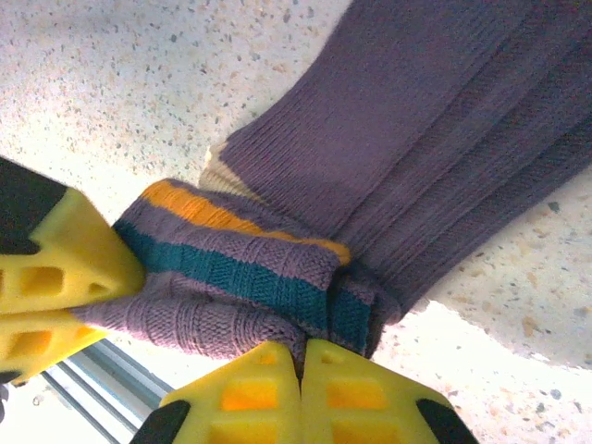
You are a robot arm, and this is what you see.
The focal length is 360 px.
whats closer to the camera the socks near (416, 139) or the surface at (117, 151)
Answer:
the socks near (416, 139)
Based on this photo, what's the distance between the socks near (416, 139) and the surface at (530, 24) (inches)?
Answer:
1.5 in
From where this photo was taken, how far away is the surface at (530, 24) (inches)?
Answer:
3.5 in
does the surface at (140, 24) exceed 10 in in distance from the camera
Answer:
nope
Camera-to-surface at (200, 320) range (inches)?
Answer:
3.8 in
is the surface at (11, 225) further away than 3 in from cam
Answer:
yep
Between the surface at (66, 38) and the surface at (140, 24), how far is it (inches)?
Answer:
2.9 in
Need to know the nearer one: the surface at (66, 38) or the surface at (501, 405).
Answer:
the surface at (501, 405)
